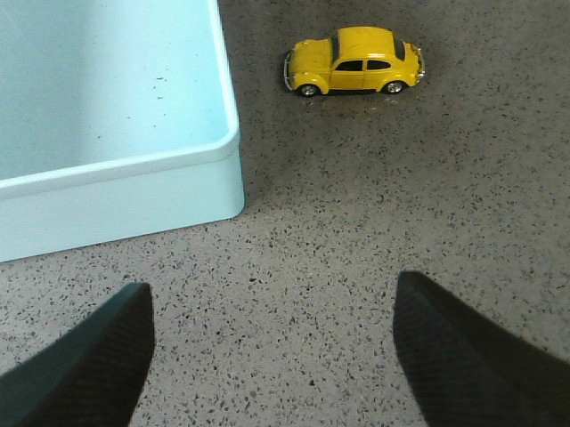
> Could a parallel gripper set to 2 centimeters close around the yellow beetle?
no
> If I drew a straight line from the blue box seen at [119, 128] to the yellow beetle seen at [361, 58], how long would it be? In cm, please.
The distance separating the blue box seen at [119, 128] and the yellow beetle seen at [361, 58] is roughly 19.8 centimeters.
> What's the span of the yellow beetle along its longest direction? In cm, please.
The longest visible dimension of the yellow beetle is 11.2 centimeters.
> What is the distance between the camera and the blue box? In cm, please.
The range from the camera to the blue box is 35.1 centimeters.
